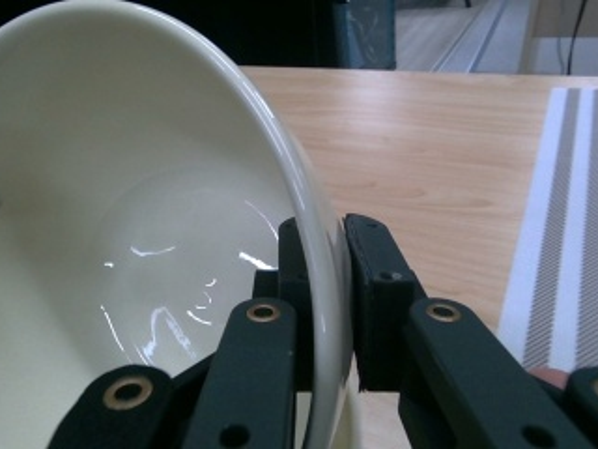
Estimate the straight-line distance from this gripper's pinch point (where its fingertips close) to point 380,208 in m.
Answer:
0.22

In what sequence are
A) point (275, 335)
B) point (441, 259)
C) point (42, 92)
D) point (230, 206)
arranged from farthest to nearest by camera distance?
point (441, 259) → point (230, 206) → point (42, 92) → point (275, 335)

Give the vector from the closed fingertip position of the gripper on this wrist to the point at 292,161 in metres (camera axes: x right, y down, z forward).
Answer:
(-0.009, -0.019, -0.032)

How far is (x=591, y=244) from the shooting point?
0.26 m

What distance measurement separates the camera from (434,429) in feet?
0.21

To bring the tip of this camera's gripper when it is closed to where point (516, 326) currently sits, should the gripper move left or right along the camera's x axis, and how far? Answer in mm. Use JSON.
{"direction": "right", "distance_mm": 112}

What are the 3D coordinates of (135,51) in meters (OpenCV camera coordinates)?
(-0.045, -0.048, 0.111)

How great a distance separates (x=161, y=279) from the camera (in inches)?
6.89

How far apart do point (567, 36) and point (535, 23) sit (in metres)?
0.11

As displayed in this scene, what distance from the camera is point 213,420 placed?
0.162ft

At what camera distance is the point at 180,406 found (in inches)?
2.40

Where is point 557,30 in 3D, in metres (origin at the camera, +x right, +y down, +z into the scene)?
(0.837, -0.626, 1.307)

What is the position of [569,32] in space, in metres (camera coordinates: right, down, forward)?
(0.861, -0.611, 1.289)

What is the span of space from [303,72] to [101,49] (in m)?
0.51

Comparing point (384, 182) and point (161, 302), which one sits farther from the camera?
point (384, 182)

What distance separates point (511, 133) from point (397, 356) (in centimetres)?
36.1

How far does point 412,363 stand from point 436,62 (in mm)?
2354

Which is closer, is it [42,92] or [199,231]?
[42,92]

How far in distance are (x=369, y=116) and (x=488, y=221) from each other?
0.20 metres

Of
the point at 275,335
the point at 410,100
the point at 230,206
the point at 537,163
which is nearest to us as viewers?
the point at 275,335

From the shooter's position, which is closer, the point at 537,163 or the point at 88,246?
the point at 88,246

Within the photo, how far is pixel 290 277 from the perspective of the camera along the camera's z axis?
0.259 ft

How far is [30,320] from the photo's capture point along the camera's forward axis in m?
0.17

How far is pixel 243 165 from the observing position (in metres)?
0.16

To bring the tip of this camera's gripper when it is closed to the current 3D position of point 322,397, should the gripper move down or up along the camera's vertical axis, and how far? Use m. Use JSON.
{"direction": "down", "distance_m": 0.024}

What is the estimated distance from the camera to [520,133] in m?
0.37

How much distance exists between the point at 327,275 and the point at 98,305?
14.3 centimetres
